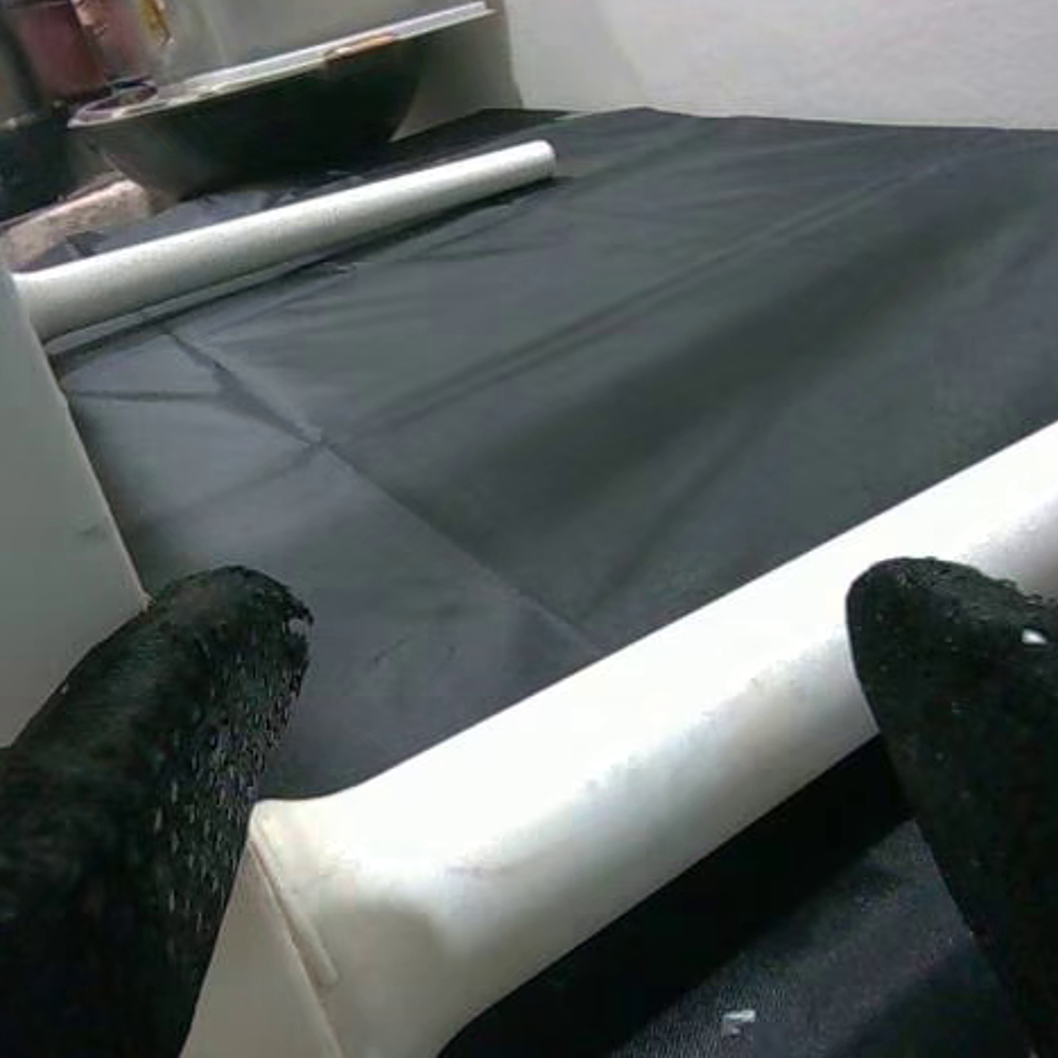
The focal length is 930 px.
the white tube at (75, 295) camera depth - 23 inches
the dark bowl at (211, 118) longest dimension - 12 inches
Euclidean distance the dark bowl at (211, 118) to the white tube at (75, 295) - 14 inches
